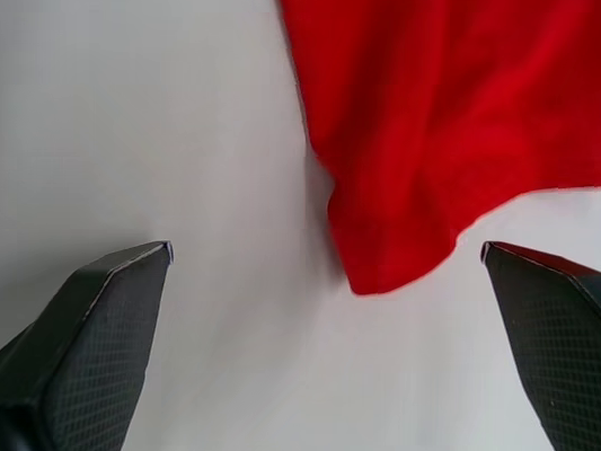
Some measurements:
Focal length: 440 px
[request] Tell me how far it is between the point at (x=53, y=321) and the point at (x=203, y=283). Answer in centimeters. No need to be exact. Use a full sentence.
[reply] The direct distance between the point at (x=53, y=321) and the point at (x=203, y=283) works out to 5 cm.
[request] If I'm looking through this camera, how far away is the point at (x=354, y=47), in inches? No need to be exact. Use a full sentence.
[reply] Seen from the camera, the point at (x=354, y=47) lies at a depth of 5 in.
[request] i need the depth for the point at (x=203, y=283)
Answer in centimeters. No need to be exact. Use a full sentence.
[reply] From where the picture was taken, the point at (x=203, y=283) is about 11 cm away.
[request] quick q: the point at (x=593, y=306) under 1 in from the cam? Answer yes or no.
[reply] No
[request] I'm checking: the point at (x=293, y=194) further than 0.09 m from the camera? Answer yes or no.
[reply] Yes
